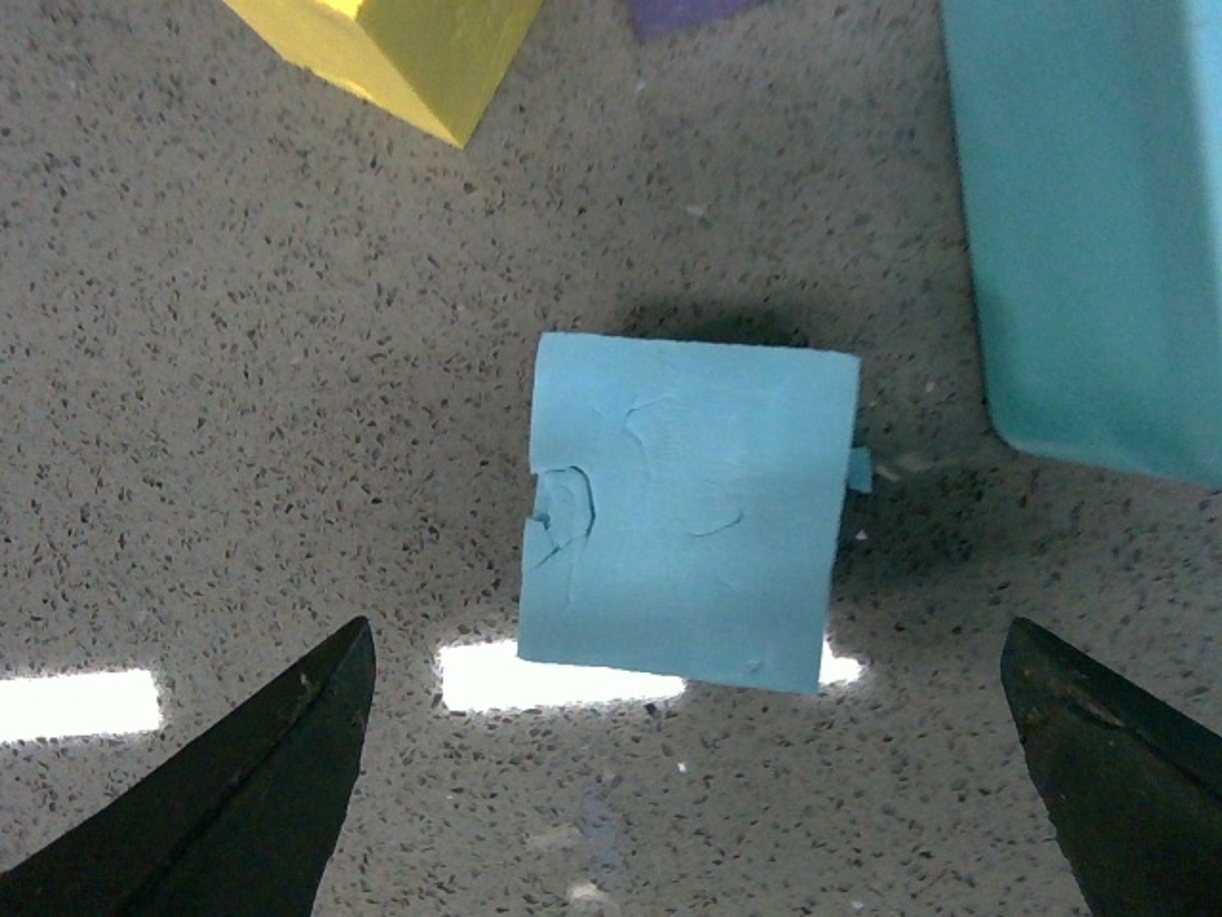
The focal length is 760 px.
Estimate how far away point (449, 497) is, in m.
0.20
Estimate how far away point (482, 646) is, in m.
0.20
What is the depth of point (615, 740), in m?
0.19
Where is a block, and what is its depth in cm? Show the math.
Location: (690, 463)
Endpoints: (667, 673), (700, 344)
Span in the image = √((700 − 667)² + (673 − 344)²) = 331 px
Real span ≈ 5.8 cm
Distance = focal length × real span / span in the image = 760 × 5.8 / 331 = 13.3 cm
